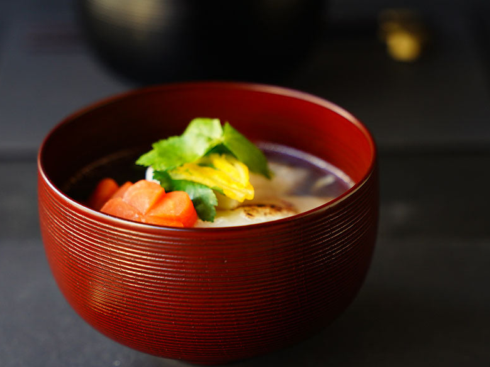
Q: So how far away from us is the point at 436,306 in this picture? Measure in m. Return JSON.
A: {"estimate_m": 0.525}
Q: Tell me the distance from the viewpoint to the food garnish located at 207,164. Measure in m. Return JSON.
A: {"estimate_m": 0.471}
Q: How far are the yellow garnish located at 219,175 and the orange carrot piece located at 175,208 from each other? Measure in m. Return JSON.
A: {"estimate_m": 0.027}
